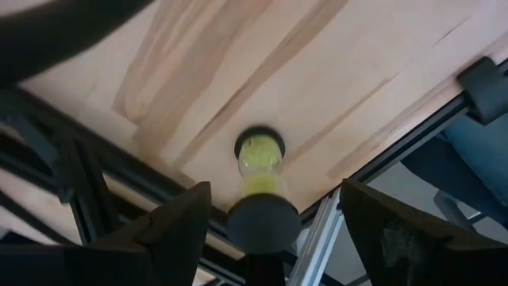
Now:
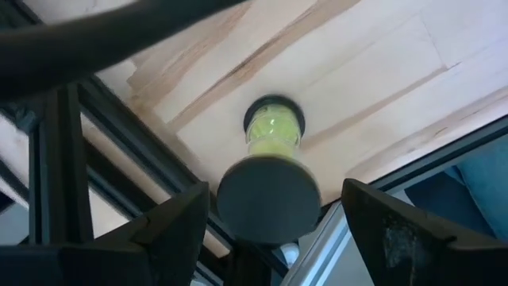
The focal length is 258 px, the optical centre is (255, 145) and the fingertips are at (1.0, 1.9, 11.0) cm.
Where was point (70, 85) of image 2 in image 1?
[89, 154]
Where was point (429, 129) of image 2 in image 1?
[384, 129]
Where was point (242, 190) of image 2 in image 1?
[243, 222]
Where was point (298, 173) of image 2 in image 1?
[282, 203]
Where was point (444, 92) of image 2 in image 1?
[391, 98]
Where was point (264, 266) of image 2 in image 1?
[277, 261]
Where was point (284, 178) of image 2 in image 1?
[271, 209]
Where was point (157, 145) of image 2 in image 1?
[167, 183]
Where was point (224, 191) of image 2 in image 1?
[231, 225]
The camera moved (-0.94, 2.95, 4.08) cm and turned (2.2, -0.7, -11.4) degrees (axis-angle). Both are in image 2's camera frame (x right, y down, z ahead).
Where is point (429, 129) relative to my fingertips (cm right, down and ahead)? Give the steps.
Same point in image 1: (384, 129)
Lens distortion: small
With the camera's turn undone = (384, 129) rotated by (-2.2, 0.7, 11.4) degrees = (388, 165)
Disparity in x = 388 - 429 = -41 px
Pixels from centre = 388 - 255 = 133 px
Depth = (focal length · move right - pixels from centre · move ahead) / disparity = (258 · (-0.94) - 133 · 4.08) / (-41) = (-242.52 - 542.64) / (-41) = -785.16 / (-41) = 19.2 cm
Right of the camera ≈ 13.1 cm
Down from the camera ≈ -1.2 cm
From the fingertips = (right, down, depth) - fingertips = (13.1, -1.2, 19.2) - (1.0, 1.9, 11.0) = (12.1, -3.1, 8.2) cm
Between the fingers? no
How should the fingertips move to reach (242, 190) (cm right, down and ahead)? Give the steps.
Same point in image 1: (243, 222)
Lens distortion: small
With the camera's turn undone = (243, 222) rotated by (-2.2, 0.7, 11.4) degrees = (230, 229)
Disparity in y = 229 - 190 = 39 px
Pixels from centre = 229 - 145 = 84 px
Depth = (focal length · move down - pixels from centre · move ahead) / disparity = (258 · 2.95 - 84 · 4.08) / 39 = (761.1 - 342.72) / 39 = 418.38 / 39 = 10.7 cm
Right of the camera = (x - centre x) · depth / focal length = (242 - 255) · 10.7 / 258 = -0.5 cm
Down from the camera = (y - centre y) · depth / focal length = (190 - 145) · 10.7 / 258 = 1.9 cm
From the fingertips = (right, down, depth) - fingertips = (-0.5, 1.9, 10.7) - (1.0, 1.9, 11.0) = (-1.5, 0.0, -0.3) cm
Between the fingers? yes
